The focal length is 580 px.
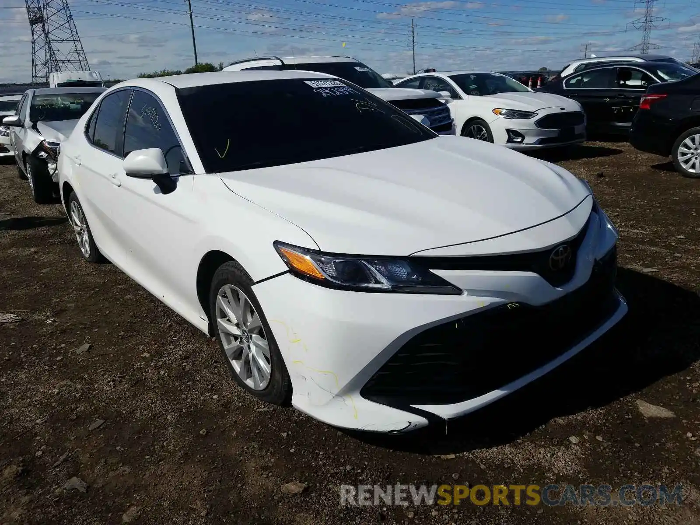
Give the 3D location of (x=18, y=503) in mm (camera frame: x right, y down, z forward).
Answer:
(-1357, 986, 2395)

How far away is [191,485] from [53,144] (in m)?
6.46

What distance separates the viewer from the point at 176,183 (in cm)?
312

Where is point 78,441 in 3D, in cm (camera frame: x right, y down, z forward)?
(-130, 86, 279)

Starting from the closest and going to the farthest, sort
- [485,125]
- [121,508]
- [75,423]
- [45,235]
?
[121,508]
[75,423]
[45,235]
[485,125]

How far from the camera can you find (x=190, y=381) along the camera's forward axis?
3.27m

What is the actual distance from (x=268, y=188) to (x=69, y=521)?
1.60m

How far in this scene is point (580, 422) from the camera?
262 centimetres

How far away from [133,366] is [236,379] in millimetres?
851

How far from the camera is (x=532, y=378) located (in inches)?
94.3

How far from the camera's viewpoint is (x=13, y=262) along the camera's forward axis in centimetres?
577

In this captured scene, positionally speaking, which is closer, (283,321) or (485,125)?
(283,321)

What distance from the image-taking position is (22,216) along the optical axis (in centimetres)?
778

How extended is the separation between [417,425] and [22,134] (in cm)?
874

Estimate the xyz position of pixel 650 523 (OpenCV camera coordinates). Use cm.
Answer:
(106, 92, 206)

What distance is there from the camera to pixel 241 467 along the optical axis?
252 cm

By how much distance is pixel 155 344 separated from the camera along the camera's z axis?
375 centimetres

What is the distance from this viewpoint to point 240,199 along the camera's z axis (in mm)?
2717

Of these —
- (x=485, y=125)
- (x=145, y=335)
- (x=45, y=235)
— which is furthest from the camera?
(x=485, y=125)

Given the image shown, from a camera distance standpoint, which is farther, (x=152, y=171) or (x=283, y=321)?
(x=152, y=171)

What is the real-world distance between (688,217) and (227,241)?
4923 millimetres

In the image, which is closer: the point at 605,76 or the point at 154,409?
the point at 154,409

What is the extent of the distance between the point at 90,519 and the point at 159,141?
2.07 metres
